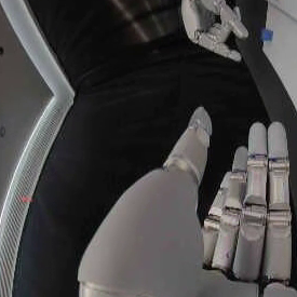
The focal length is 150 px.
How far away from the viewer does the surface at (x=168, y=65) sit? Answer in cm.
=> about 133.6 centimetres
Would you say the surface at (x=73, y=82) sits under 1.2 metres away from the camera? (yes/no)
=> no
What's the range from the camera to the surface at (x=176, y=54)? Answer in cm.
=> about 134.9 centimetres
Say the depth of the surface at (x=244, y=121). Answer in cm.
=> about 72.0 centimetres
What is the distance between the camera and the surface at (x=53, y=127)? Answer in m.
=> about 1.346 metres
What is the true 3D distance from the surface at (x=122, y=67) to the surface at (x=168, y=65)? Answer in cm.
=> about 51.9 centimetres
